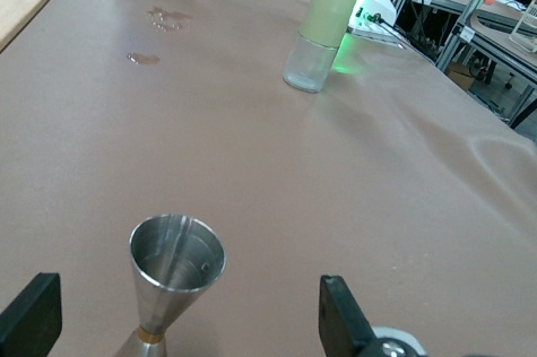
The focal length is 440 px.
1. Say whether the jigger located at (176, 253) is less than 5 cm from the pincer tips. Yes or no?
No.
